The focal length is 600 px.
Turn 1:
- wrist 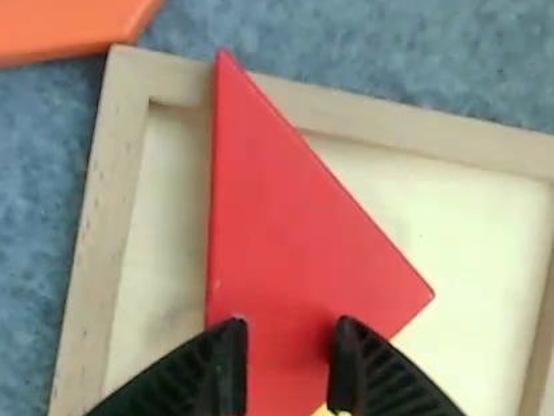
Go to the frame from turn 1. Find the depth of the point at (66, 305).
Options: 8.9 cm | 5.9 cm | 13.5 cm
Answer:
13.5 cm
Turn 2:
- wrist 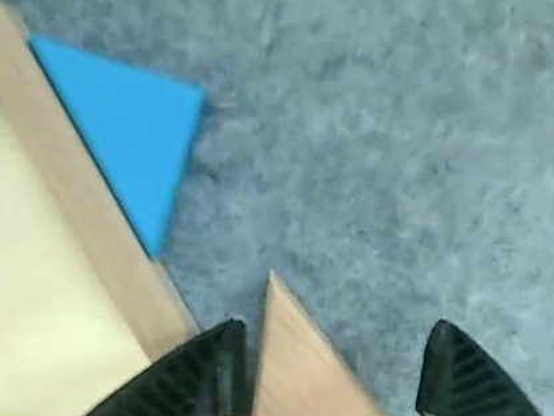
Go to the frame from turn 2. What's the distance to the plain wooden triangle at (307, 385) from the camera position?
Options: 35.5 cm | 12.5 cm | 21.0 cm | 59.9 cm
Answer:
12.5 cm
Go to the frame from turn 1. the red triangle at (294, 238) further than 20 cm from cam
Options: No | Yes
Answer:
No
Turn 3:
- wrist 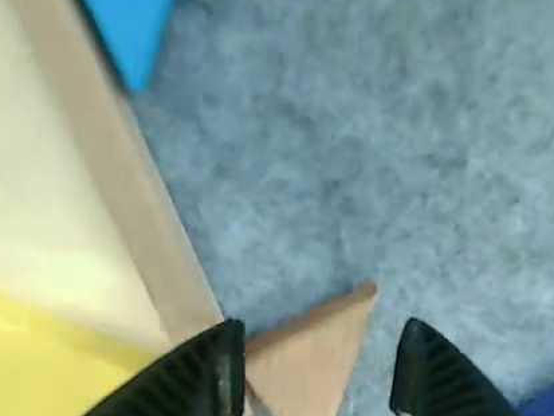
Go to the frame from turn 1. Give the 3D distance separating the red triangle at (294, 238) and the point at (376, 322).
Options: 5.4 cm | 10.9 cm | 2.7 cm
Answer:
2.7 cm
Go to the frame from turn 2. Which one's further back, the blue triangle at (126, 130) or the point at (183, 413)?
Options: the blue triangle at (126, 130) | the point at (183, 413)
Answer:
the blue triangle at (126, 130)
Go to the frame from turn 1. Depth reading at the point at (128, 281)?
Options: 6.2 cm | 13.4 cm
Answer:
13.4 cm
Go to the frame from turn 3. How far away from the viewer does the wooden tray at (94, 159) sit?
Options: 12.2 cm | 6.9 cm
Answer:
12.2 cm
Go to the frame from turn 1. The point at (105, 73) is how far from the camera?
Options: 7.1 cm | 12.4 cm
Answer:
12.4 cm
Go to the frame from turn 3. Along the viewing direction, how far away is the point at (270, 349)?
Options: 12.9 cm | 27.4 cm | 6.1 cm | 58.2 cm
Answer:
12.9 cm
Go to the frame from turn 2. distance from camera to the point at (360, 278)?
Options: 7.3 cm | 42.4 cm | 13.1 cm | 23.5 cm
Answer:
13.1 cm
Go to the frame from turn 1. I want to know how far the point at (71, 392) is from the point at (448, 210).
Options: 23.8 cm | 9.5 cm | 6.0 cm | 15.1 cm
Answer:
9.5 cm
